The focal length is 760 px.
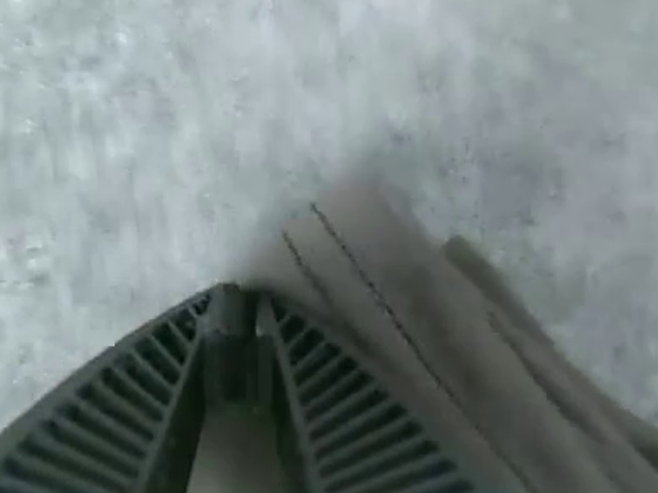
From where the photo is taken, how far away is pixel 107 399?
0.103 meters

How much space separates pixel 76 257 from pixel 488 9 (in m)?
0.102

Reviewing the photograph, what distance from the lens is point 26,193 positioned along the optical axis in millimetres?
154

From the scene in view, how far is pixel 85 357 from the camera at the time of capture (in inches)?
6.02

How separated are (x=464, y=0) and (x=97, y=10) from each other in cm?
8.0

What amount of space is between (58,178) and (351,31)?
69 millimetres

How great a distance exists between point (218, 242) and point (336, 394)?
57mm

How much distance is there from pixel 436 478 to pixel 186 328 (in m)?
0.051

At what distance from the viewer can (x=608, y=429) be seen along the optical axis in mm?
147

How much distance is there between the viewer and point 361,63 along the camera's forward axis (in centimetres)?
16.1

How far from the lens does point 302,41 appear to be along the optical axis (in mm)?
160

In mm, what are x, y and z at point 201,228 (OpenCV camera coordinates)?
(-26, -4, 156)

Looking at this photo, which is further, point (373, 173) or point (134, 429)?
point (373, 173)

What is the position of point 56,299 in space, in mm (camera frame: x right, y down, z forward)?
(-55, 11, 153)

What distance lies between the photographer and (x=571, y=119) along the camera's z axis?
16.4 centimetres

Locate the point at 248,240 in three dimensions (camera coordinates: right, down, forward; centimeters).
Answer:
(-1.7, -0.1, 15.7)

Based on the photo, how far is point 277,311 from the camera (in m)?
0.134

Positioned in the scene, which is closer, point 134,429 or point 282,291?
point 134,429

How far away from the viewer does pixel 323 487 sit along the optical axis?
9.1 cm

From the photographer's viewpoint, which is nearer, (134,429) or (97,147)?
(134,429)

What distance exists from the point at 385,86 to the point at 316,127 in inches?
0.68
